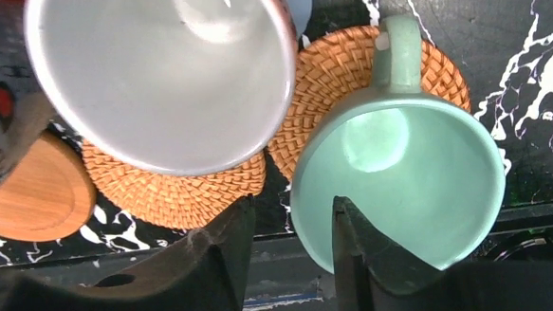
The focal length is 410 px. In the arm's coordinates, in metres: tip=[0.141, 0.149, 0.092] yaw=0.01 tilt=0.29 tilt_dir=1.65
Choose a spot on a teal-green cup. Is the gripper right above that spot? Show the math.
Teal-green cup: pixel (401, 153)
Where the gripper would land: (292, 182)
Error right in the picture ≈ 0.055 m
Error up in the picture ≈ -0.021 m (measured in the arm's xy plane; from this camera angle, the point appears above the landing spot)
Picture right, in the arm's axes = (cos(yaw), sin(yaw)) = (cos(0.01), sin(0.01)) = (1.000, 0.010)
Picture up, in the arm's axes = (-sin(yaw), cos(yaw)) = (-0.010, 1.000)
Move = error right × picture right + error up × picture up = 0.055 × (1.000, 0.010) + (-0.021) × (-0.010, 1.000) = (0.055, -0.020) m
Goal = tip + move = (0.141, 0.149) + (0.055, -0.020) = (0.196, 0.129) m
Distance to move = √(0.055² + (-0.020)²) = 0.059 m
Lined up (within 0.02 m)? 0.059 ≥ 0.02, so no
